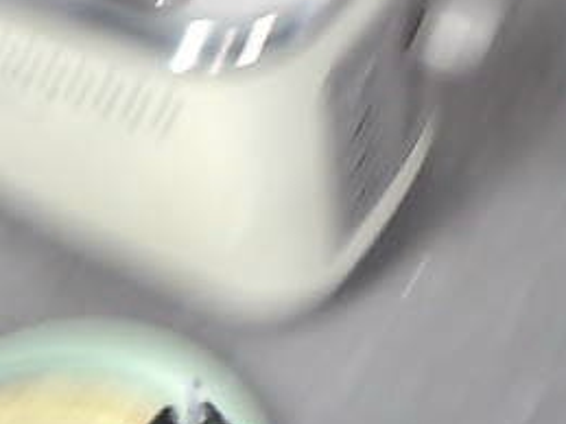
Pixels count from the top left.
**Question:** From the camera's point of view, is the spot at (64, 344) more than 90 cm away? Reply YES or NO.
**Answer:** NO

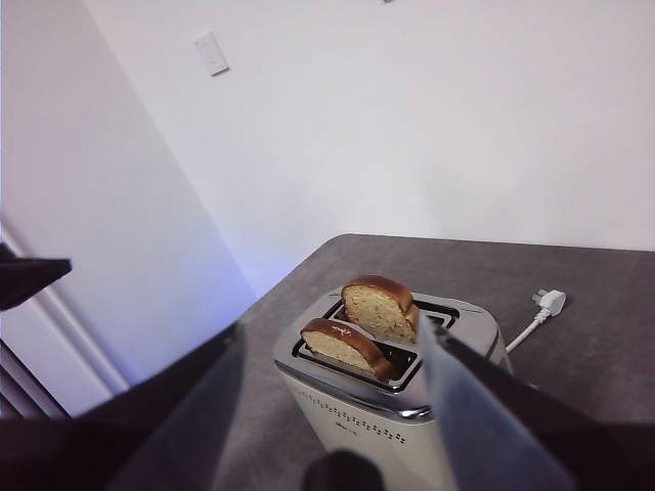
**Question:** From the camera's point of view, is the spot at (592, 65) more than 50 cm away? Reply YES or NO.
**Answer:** YES

